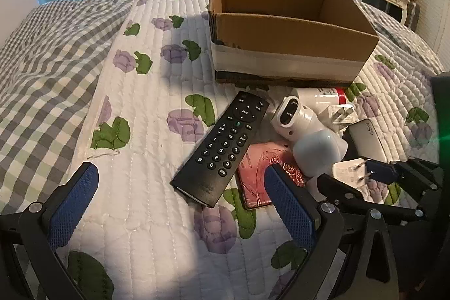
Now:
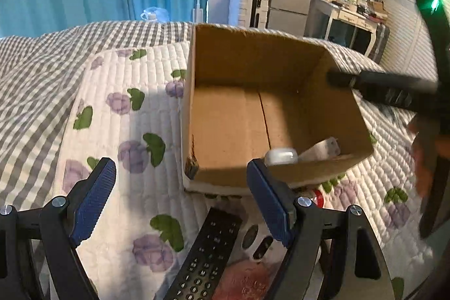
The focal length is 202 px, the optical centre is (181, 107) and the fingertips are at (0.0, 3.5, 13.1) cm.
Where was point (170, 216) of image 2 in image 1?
[204, 96]
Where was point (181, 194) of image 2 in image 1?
[214, 83]
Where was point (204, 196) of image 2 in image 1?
[234, 85]
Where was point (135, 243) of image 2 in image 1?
[170, 114]
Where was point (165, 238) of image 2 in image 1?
[198, 113]
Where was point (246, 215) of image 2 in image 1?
[273, 103]
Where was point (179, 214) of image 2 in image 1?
[211, 96]
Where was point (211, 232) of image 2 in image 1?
[239, 106]
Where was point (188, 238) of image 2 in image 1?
[219, 113]
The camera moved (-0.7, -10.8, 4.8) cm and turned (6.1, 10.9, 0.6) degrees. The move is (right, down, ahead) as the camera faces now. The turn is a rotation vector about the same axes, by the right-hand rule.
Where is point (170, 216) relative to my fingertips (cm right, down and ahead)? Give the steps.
Match in image 1: (204, 96)
Lens distortion: too large to triangulate
Depth: about 20.0 cm
Right of the camera: about -1.2 cm
Down from the camera: about 12.1 cm
Offset = (right, down, depth) - fingertips = (-1.2, 12.1, 20.0) - (0.0, 3.5, 13.1) = (-1.2, 8.6, 6.9) cm
Between the fingers? no
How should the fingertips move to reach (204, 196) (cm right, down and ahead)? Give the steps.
Match in image 1: (234, 85)
Lens distortion: too large to triangulate
Depth: about 22.5 cm
Right of the camera: about 2.7 cm
Down from the camera: about 10.7 cm
Offset = (right, down, depth) - fingertips = (2.7, 10.7, 22.5) - (0.0, 3.5, 13.1) = (2.7, 7.2, 9.4) cm
Between the fingers? no
